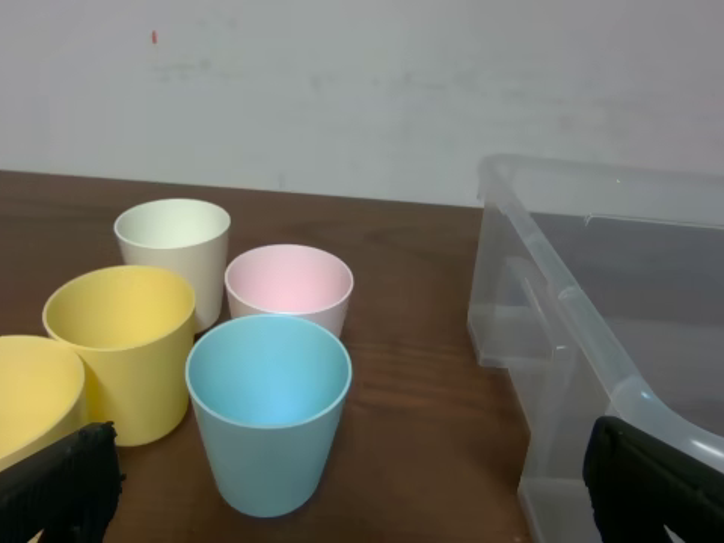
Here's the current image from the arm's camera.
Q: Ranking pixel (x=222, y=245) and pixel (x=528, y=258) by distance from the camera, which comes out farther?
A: Pixel (x=222, y=245).
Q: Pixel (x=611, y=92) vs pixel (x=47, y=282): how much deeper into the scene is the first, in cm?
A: 14.5 cm.
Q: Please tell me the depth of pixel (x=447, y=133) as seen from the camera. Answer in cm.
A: 56.4 cm.
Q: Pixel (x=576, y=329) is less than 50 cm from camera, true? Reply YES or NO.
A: YES.
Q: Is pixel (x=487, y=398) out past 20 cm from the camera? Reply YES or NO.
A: YES.
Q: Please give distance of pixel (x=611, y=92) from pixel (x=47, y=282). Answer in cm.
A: 59.3 cm.
